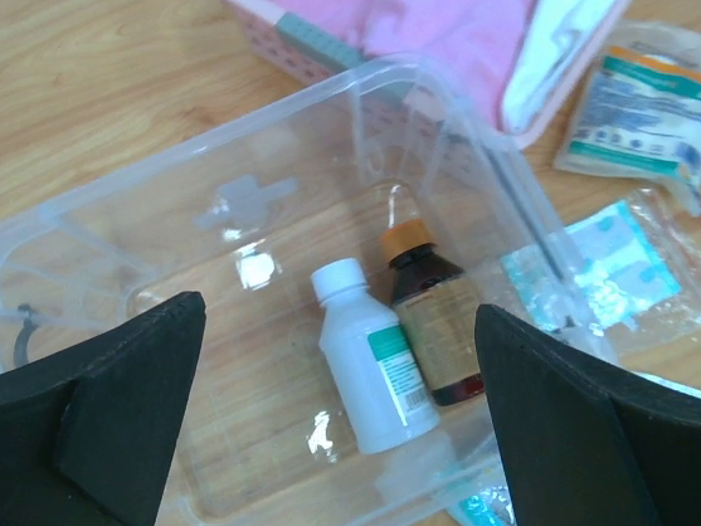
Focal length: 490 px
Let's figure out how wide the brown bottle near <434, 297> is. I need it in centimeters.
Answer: Roughly 4.1 cm.
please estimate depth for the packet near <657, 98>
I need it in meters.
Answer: It's 0.302 m away.
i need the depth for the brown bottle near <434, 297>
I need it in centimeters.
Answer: The depth is 25.6 cm.
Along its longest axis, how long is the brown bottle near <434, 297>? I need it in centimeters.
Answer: Probably 9.8 cm.
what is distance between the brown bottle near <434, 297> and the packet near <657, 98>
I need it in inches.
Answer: Looks like 7.7 in.
